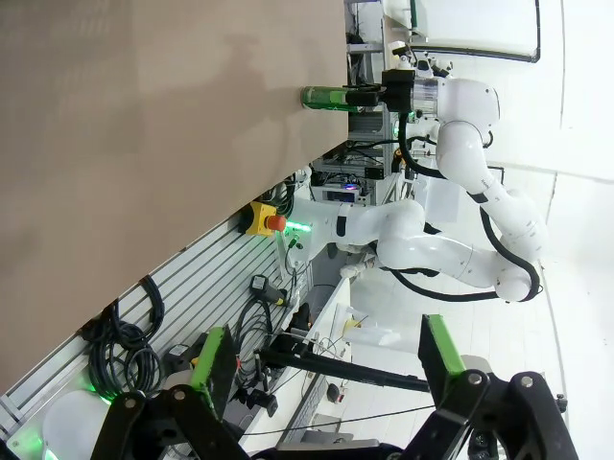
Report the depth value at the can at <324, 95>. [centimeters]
70.4 cm
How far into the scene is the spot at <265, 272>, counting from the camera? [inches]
38.0 in
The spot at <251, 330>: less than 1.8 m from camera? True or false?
true
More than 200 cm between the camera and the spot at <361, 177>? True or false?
true
